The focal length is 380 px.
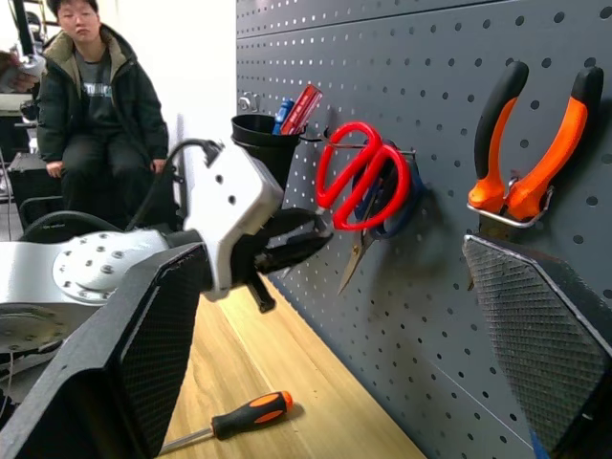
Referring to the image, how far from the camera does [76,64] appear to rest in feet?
5.345

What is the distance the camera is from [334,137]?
353 mm

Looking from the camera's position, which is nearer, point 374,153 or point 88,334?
point 88,334

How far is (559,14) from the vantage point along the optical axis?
219 millimetres

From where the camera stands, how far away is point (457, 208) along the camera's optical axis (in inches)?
11.83

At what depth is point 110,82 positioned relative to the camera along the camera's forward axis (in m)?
1.653

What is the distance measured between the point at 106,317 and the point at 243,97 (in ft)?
2.210

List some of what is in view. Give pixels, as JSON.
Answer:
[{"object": "person", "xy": [91, 95]}]

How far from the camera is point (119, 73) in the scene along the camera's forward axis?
164.5cm

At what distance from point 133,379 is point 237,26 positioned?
71.5 centimetres

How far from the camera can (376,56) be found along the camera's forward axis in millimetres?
358

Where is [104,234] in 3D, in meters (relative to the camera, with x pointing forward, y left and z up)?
(0.256, 0.133, -0.005)

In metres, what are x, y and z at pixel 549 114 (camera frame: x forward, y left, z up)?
(0.230, -0.155, 0.070)

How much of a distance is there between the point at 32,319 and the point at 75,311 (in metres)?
0.025

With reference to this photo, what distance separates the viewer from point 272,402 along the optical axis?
0.406 m

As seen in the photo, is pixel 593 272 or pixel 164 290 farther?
pixel 593 272

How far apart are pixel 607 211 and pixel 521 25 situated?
0.128 metres

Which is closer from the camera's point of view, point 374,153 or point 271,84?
point 374,153
